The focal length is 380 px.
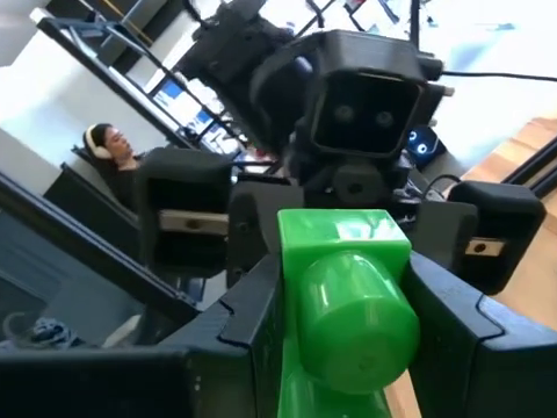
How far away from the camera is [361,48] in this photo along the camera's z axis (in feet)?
0.532

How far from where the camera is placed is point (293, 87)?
223 mm

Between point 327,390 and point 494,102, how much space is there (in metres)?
2.527

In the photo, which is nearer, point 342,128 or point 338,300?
point 338,300

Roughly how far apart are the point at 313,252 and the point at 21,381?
0.202ft

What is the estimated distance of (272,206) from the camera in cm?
15.2

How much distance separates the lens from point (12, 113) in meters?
3.433

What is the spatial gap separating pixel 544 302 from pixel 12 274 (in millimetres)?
3502

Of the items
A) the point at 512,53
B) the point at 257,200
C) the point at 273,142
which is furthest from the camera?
the point at 512,53

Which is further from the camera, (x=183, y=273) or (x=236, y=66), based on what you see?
(x=236, y=66)

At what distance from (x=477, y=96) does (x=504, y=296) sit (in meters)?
2.231

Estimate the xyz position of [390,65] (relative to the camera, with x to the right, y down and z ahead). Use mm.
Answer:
(48, -61, 157)

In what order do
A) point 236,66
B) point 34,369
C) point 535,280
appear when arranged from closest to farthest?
point 34,369, point 236,66, point 535,280

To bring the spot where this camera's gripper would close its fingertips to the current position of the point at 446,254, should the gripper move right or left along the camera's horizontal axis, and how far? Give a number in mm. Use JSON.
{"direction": "right", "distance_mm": 51}

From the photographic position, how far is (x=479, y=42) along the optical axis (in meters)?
2.883

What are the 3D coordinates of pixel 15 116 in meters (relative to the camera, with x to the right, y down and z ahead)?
(-2.257, -0.797, 3.442)

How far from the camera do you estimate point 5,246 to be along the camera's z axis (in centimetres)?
306.5

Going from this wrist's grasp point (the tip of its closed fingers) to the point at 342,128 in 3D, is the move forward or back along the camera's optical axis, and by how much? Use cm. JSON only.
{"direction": "forward", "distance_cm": 6.6}

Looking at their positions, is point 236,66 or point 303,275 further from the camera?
point 236,66

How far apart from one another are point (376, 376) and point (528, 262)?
565 mm

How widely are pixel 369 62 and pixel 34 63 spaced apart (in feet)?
14.868

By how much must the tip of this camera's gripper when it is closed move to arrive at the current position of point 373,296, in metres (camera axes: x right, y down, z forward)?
(-0.001, -0.001, -0.033)

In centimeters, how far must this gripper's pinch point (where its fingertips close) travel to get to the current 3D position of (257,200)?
5.7

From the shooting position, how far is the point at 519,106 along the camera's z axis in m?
1.953

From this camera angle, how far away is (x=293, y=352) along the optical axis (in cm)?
9.4

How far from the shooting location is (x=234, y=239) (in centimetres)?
16.4

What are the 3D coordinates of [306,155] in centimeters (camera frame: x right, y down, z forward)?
(1.4, -2.6, 18.5)
